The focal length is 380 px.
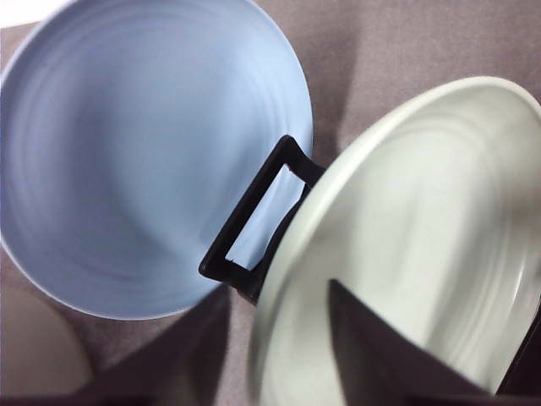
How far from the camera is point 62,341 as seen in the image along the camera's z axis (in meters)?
0.305

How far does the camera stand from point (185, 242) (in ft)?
0.879

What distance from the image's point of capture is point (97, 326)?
0.332 meters

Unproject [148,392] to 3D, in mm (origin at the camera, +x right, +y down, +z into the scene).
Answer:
(-23, 34, 68)

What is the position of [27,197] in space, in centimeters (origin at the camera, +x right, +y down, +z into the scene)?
(-12.1, -0.2, 18.6)

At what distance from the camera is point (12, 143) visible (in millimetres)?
174

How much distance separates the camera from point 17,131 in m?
0.174

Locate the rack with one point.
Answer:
[254,212]

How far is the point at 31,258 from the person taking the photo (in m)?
0.192

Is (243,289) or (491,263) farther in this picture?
(243,289)

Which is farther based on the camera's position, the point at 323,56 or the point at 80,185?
the point at 323,56

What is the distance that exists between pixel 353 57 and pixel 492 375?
261 millimetres

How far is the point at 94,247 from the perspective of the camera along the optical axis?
0.221 metres

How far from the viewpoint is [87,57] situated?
0.187 meters

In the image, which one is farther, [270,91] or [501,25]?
[501,25]

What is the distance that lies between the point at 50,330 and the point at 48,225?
15.9cm

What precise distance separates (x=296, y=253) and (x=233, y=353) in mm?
212

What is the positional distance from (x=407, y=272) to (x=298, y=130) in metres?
0.128
